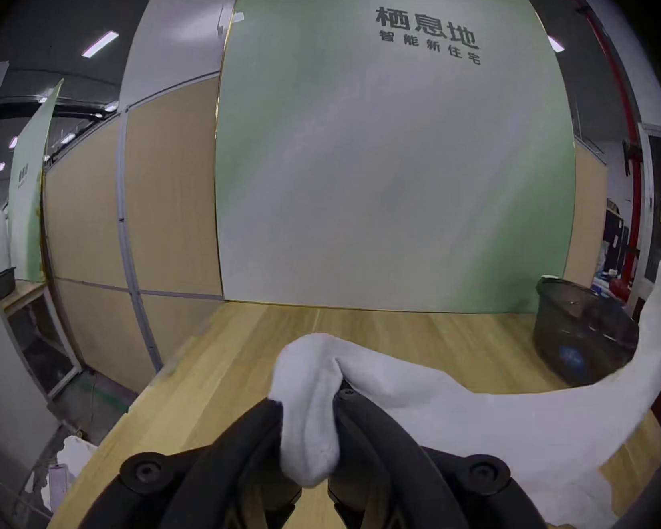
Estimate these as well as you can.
<question>What is the distance between the camera and the spot at pixel x=370, y=273? I need it in inches. Return JSON.</question>
<answer>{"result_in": 22.8}</answer>
<question>Not the pixel distance, the real one: how far is the spot at pixel x=136, y=238 from the spot at pixel x=370, y=273? I need it in inches. Return JSON.</question>
<answer>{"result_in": 29.7}</answer>
<question>In this image, is the spot at pixel x=151, y=372 over 20 in away from the camera? Return JSON.</question>
<answer>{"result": true}</answer>
<question>Guess how far the spot at pixel x=490, y=143 is from the lens. I need it in inches. Return JSON.</question>
<answer>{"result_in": 18.3}</answer>
<question>please estimate depth for the spot at pixel x=472, y=191
I need it in inches. Return JSON.</question>
<answer>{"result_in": 19.9}</answer>
<question>The spot at pixel x=136, y=238 nearer to the lens than the spot at pixel x=195, y=416? Return JSON.</question>
<answer>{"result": false}</answer>
<question>How far would I have to move to get from the spot at pixel x=472, y=191 to the spot at pixel x=151, y=372 in a straight line? I need it in inches. Return JSON.</question>
<answer>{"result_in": 54.1}</answer>
